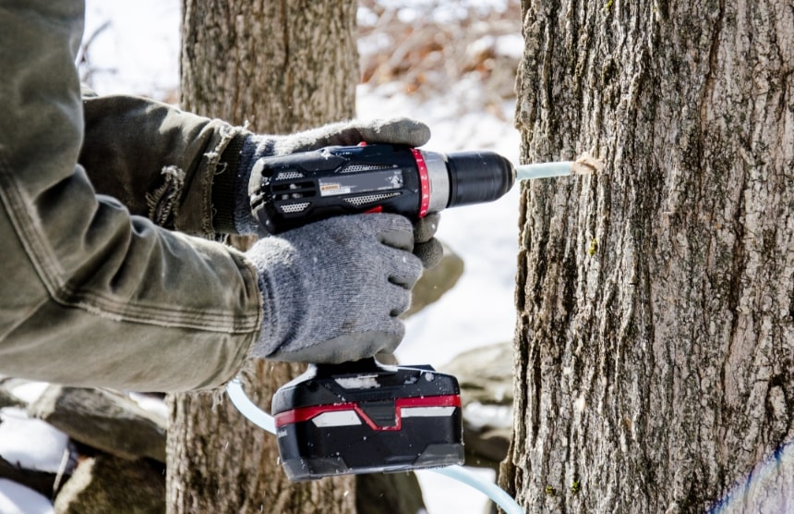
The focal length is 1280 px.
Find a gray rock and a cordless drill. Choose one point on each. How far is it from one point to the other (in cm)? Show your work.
Gray rock: pixel (103, 421), depth ~ 208.0 cm
Cordless drill: pixel (371, 388), depth ~ 95.2 cm
Gap in the image plane ~ 48.8 cm
Depth gap = 208.0 - 95.2 = 112.8 cm
Straight-line distance = sqrt(gap in the image plane**2 + depth gap**2) = sqrt(48.8**2 + 112.8**2) = 122.9 cm
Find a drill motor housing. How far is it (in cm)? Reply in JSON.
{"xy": [372, 183], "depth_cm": 95.4}
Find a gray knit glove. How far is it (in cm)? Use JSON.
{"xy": [335, 287], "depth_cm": 90.7}
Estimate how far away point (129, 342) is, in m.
0.846
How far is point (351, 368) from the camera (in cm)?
95.5
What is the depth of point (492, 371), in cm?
234.9
